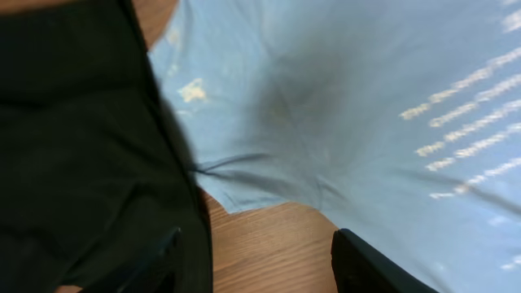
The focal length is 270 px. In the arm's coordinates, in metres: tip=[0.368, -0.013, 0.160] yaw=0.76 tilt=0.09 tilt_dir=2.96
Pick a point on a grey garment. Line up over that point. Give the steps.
Grey garment: at (343, 98)
Going straight down, the gripper lands at: (268, 122)
Offset right in the picture ≈ 0.066 m
Offset up in the picture ≈ 0.023 m
Picture right, in the arm's axes = (cos(yaw), sin(yaw)) = (cos(0.76), sin(0.76)) = (0.725, 0.689)
Picture up, in the arm's axes = (-sin(yaw), cos(yaw)) = (-0.689, 0.725)
Move = offset right × picture right + offset up × picture up = 0.066 × (0.725, 0.689) + 0.023 × (-0.689, 0.725) = (0.032, 0.062) m
Goal = tip + move = (0.368, -0.013) + (0.032, 0.062) = (0.400, 0.049) m
Length of the move = √(0.032² + 0.062²) = 0.070 m
Lined up to begin with (within 0.02 m)? 0.070 ≥ 0.02, so no
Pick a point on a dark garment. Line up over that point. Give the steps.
Dark garment: at (98, 198)
Going straight down, the gripper lands at: (268, 122)
Offset right in the picture ≈ -0.184 m
Offset up in the picture ≈ -0.087 m
Picture right, in the arm's axes = (cos(yaw), sin(yaw)) = (cos(0.76), sin(0.76)) = (0.725, 0.689)
Picture up, in the arm's axes = (-sin(yaw), cos(yaw)) = (-0.689, 0.725)
Move = offset right × picture right + offset up × picture up = -0.184 × (0.725, 0.689) + (-0.087) × (-0.689, 0.725) = (-0.073, -0.190) m
Goal = tip + move = (0.368, -0.013) + (-0.073, -0.190) = (0.295, -0.203) m
Length of the move = √((-0.073)² + (-0.190)²) = 0.204 m
Lined up to begin with (within 0.02 m)? 0.204 ≥ 0.02, so no
